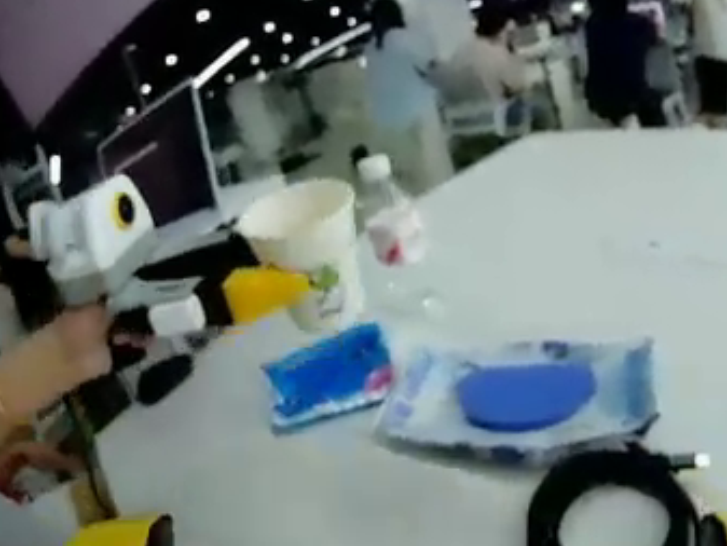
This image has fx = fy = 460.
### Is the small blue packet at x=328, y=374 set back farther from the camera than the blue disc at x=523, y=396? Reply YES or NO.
YES

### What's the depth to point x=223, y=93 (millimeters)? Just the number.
4866

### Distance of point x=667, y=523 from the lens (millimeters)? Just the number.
187

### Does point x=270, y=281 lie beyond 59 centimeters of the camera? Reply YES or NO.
NO

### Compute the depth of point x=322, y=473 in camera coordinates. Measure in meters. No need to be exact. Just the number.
0.34

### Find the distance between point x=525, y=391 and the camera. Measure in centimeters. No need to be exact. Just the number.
32

